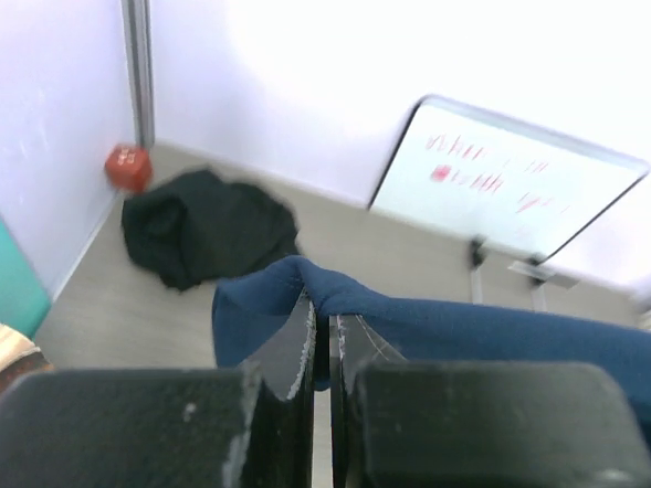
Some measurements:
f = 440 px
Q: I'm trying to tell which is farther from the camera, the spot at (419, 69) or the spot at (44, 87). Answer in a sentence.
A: Of the spot at (419, 69) and the spot at (44, 87), the one sitting further away is the spot at (419, 69).
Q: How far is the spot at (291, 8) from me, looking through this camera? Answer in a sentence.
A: The spot at (291, 8) lies at roughly 614 millimeters from the camera.
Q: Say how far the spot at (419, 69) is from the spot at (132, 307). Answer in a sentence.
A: In the real scene, the spot at (419, 69) and the spot at (132, 307) are separated by 565 millimeters, point to point.
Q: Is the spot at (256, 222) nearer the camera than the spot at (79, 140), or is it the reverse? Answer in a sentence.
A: Checking the spot at (256, 222) against the spot at (79, 140), the one with less depth is the spot at (79, 140).
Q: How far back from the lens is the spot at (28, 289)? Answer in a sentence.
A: Measured from the camera, the spot at (28, 289) is 580 millimeters away.
